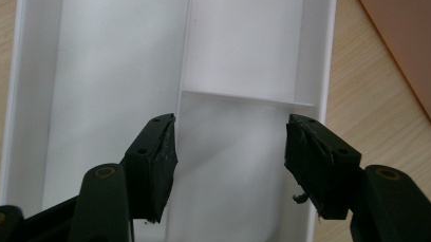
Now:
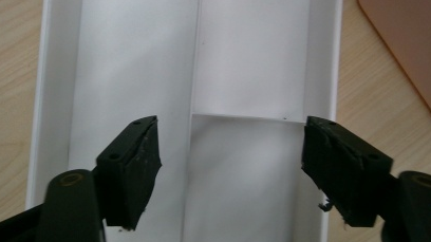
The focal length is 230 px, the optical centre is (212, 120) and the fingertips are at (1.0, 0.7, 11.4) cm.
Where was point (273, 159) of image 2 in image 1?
[262, 145]
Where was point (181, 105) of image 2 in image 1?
[170, 82]
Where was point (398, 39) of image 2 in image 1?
[390, 26]
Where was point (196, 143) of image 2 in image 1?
[183, 123]
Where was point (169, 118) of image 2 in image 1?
[158, 99]
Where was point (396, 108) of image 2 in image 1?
[385, 95]
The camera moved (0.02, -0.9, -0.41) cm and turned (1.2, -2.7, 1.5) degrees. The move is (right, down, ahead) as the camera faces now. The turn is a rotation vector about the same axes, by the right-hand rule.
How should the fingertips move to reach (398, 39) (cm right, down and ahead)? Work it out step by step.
Same point in image 1: (390, 26)
Lens distortion: small
With the camera's turn undone = (390, 26) rotated by (-1.2, 2.7, -1.5) degrees = (404, 23)
Shift in y = 23 - 39 = -16 px
Pixels from centre = 23 - 120 = -97 px
Depth = (focal length * move down - pixels from centre * move ahead) / shift = (230 * (-0.9) - (-97) * (-0.41)) / (-16) = (-207 - 39.77) / (-16) = -246.77 / (-16) = 15.4 cm
Right of the camera ~ 12.6 cm
Down from the camera ~ -5.5 cm
Offset = (right, down, depth) - fingertips = (12.6, -5.5, 15.4) - (1.0, 0.7, 11.4) = (11.6, -6.2, 4.0) cm
Between the fingers? no
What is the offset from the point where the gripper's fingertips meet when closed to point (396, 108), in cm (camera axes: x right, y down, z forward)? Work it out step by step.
Same point in image 1: (385, 95)
Lens distortion: small
With the camera's turn undone = (385, 95) rotated by (-1.2, 2.7, -1.5) degrees = (401, 94)
Shift in y = 94 - 108 = -14 px
Pixels from centre = 94 - 120 = -26 px
Depth = (focal length * move down - pixels from centre * move ahead) / shift = (230 * (-0.9) - (-26) * (-0.41)) / (-14) = (-207 - 10.66) / (-14) = -217.66 / (-14) = 15.5 cm
Right of the camera = (x - centre x) * depth / focal length = (396 - 212) * 15.5 / 230 = 12.4 cm
Down from the camera = (y - centre y) * depth / focal length = (108 - 120) * 15.5 / 230 = -0.8 cm
Offset = (right, down, depth) - fingertips = (12.4, -0.8, 15.5) - (1.0, 0.7, 11.4) = (11.4, -1.5, 4.1) cm
Between the fingers? no
